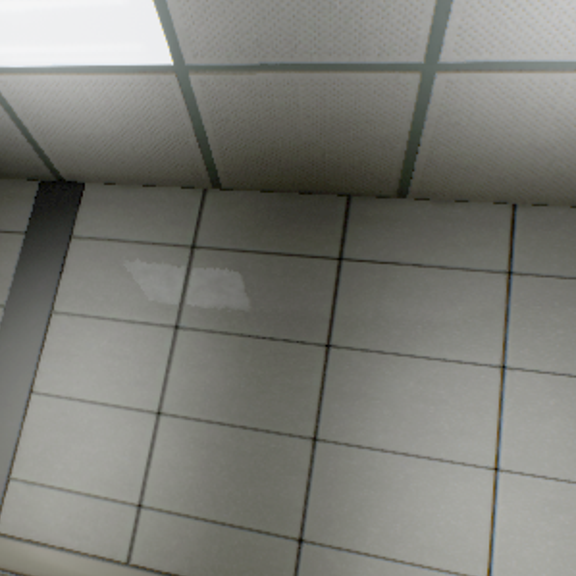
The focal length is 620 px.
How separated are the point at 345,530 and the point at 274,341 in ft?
3.26

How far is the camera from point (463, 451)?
3028 mm

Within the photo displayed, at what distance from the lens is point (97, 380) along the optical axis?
324 cm

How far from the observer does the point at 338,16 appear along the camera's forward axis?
7.90 feet

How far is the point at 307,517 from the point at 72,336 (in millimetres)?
1612

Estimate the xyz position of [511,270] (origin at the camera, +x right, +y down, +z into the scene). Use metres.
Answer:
(1.06, -0.06, 3.36)

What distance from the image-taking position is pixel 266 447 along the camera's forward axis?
3.07 m

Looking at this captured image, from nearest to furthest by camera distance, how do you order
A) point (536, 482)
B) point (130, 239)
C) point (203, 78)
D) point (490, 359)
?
point (203, 78), point (536, 482), point (490, 359), point (130, 239)

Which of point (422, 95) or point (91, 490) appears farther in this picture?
point (91, 490)

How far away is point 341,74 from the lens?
2679 mm

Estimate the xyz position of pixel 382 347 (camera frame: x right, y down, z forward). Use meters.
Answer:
(0.44, 0.32, 3.24)

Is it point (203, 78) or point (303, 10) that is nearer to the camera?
point (303, 10)

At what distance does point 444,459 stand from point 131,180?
2.27 meters

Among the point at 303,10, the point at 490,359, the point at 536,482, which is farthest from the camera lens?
the point at 490,359

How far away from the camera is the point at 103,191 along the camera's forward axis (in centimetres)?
370

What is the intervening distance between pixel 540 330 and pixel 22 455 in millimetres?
2710

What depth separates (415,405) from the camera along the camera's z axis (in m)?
3.12

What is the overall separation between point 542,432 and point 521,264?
2.74 feet

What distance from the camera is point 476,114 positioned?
2.85m

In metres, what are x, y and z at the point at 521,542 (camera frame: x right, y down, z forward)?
(0.99, 1.13, 2.87)

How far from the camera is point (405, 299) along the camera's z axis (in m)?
3.33

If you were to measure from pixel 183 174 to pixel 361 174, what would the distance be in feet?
3.15

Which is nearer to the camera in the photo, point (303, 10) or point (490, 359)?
point (303, 10)
